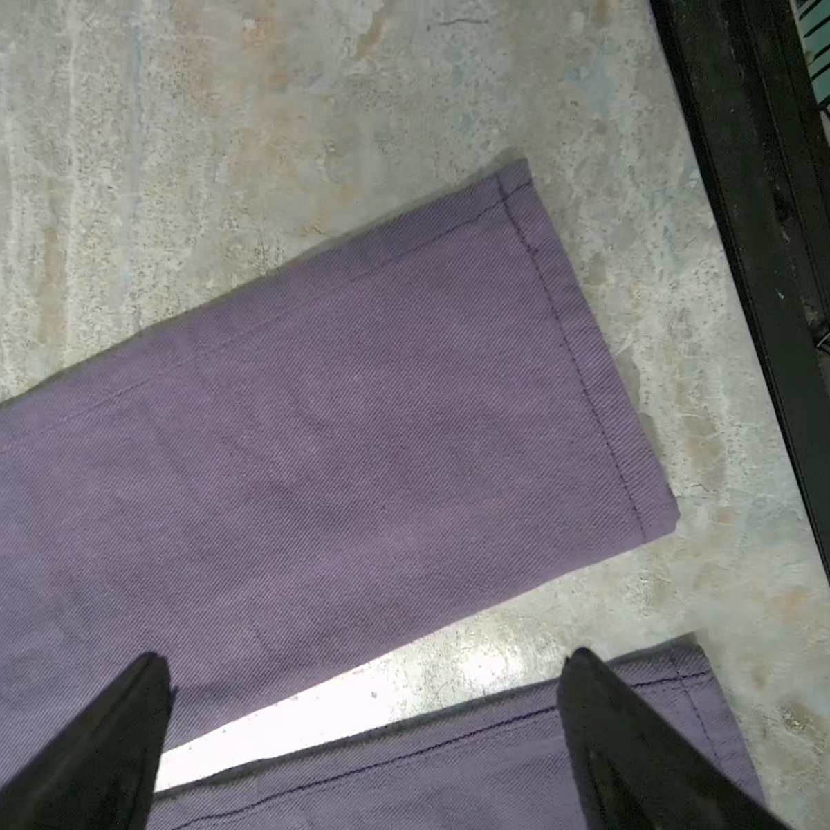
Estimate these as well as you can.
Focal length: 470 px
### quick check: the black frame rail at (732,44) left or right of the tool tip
right

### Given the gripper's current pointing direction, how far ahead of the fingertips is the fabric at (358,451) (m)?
about 0.105 m

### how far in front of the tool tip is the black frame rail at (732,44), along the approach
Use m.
about 0.169 m

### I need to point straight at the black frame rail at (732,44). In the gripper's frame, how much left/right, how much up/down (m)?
right: 0.153 m, up: 0.128 m

